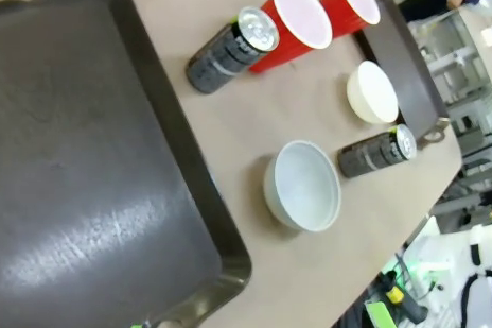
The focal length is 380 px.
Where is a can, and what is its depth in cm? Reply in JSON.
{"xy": [248, 38], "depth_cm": 35.9}
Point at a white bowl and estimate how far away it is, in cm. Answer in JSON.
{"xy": [302, 192], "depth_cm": 50.5}
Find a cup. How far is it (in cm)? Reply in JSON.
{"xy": [298, 15], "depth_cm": 43.8}
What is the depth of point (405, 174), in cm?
71.6
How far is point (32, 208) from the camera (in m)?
0.299
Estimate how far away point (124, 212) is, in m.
0.352
